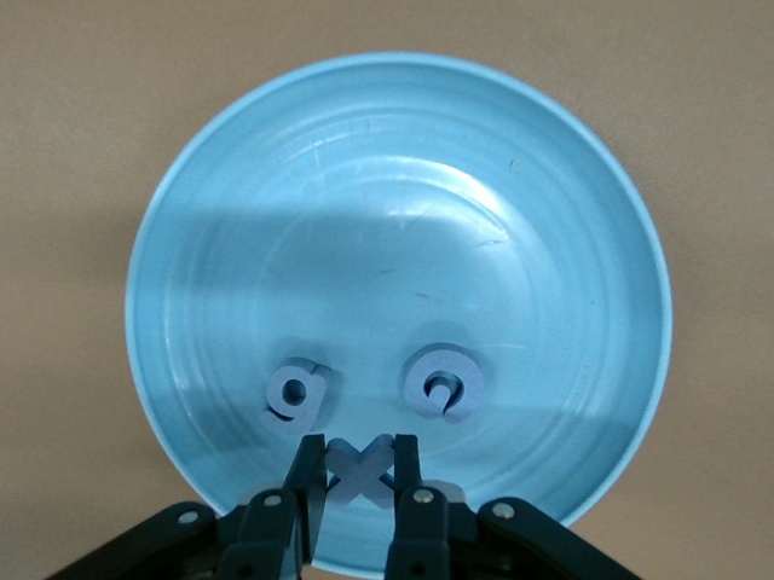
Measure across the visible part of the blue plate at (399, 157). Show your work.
Real size: about 19.0 cm
Edges: (128, 275), (670, 296)
Size in pixels = sqrt((670 - 128)^2 + (296 - 275)^2) = 542 px
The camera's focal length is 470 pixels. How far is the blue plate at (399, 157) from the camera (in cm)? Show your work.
Depth = focal length * real size / size in pixels = 470 * 19.0 / 542 = 16.5 cm
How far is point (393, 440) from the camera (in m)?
0.155
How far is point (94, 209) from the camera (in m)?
0.190
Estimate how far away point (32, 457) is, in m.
0.213
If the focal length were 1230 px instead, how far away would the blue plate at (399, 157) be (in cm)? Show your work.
Depth = focal length * real size / size in pixels = 1230 * 19.0 / 542 = 43.1 cm
